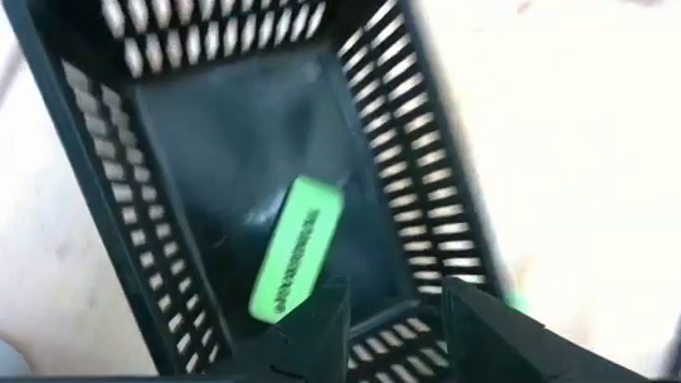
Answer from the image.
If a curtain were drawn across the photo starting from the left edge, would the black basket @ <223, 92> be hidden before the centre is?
yes
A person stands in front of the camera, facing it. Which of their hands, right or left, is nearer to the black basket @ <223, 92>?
right
